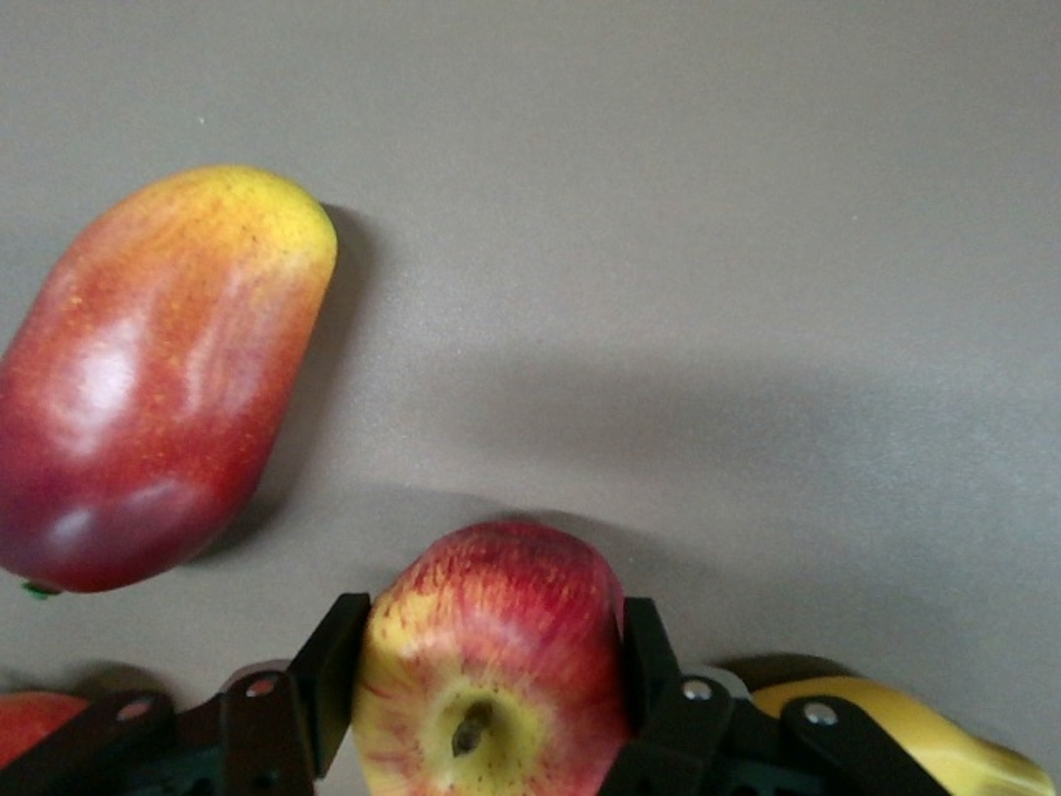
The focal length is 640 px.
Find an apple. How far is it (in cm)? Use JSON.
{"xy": [488, 684], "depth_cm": 12.7}
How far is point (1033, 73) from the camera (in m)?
0.189
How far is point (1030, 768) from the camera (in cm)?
17.7
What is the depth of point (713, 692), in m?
0.112
